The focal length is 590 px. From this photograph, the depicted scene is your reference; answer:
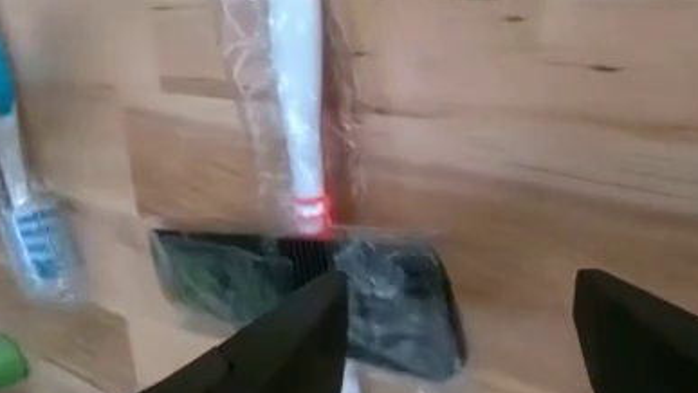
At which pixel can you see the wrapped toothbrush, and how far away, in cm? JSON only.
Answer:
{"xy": [298, 83], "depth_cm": 13.4}

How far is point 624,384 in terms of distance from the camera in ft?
0.270

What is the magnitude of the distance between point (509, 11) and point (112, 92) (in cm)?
13.8

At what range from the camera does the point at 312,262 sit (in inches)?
5.78

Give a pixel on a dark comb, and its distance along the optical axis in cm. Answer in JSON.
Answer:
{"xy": [397, 310], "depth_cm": 13.6}

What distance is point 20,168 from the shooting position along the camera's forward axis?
23.5 cm

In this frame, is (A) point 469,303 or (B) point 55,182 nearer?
(A) point 469,303

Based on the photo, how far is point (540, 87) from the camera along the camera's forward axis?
106 millimetres

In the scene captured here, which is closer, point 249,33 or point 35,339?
point 249,33

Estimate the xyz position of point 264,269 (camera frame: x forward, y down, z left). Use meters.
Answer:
(0.162, 0.020, 0.022)

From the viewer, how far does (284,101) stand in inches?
5.43

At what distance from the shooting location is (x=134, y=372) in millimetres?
238

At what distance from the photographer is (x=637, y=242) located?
0.334 ft

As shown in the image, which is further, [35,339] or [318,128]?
[35,339]

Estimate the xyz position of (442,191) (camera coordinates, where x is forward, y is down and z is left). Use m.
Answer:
(0.126, -0.001, -0.021)

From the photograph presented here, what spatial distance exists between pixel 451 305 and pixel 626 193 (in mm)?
48

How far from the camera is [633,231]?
0.334 ft

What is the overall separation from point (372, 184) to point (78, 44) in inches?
4.81

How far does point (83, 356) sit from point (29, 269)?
0.047 metres
